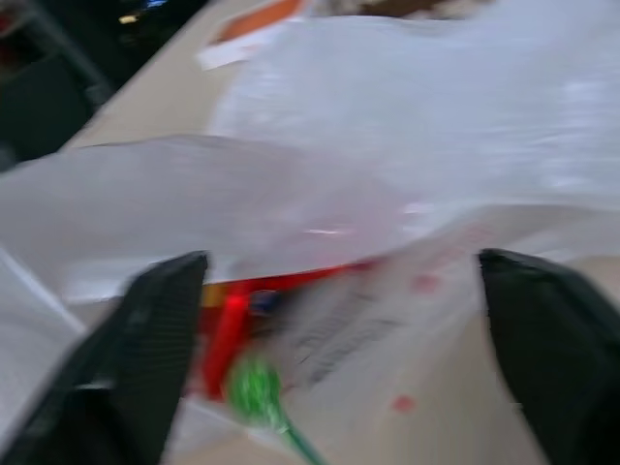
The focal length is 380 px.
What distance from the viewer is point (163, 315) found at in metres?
0.07

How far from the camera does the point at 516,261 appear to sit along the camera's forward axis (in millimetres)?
82

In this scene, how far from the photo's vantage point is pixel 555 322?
68 mm

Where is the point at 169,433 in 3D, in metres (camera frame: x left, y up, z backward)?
(0.026, -0.039, -0.073)

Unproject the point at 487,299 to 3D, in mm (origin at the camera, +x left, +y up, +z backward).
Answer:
(-46, -17, -95)

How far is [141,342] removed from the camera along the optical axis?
0.205 feet

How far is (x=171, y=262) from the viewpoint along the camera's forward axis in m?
0.09

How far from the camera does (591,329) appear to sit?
6.1 centimetres

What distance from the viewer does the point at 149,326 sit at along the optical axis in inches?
2.57

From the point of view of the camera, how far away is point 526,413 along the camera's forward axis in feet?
0.25

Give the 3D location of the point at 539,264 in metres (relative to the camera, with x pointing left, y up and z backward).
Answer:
(-0.048, -0.007, -0.078)

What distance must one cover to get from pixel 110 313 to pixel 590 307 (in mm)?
83

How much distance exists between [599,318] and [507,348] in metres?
0.03

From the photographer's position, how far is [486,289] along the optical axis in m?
0.10
